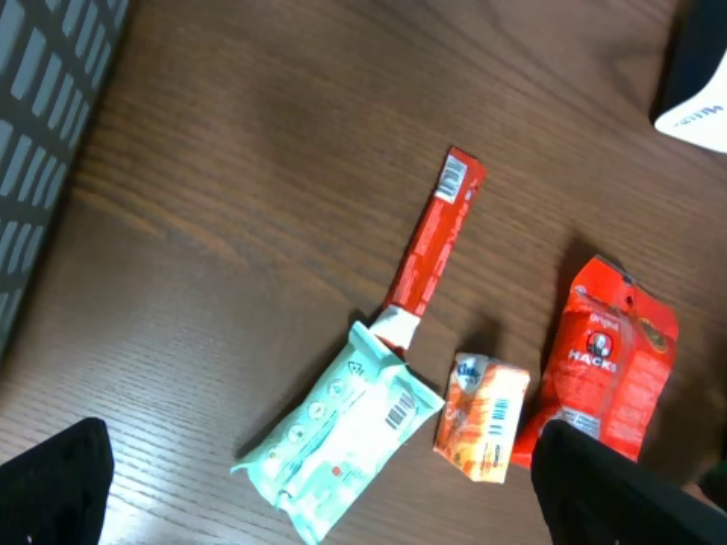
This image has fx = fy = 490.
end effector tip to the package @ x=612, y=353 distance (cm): 31.1
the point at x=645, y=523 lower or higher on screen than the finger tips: lower
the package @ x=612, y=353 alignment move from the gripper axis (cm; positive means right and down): (20.0, 12.3)
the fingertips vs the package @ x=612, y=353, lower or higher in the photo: lower
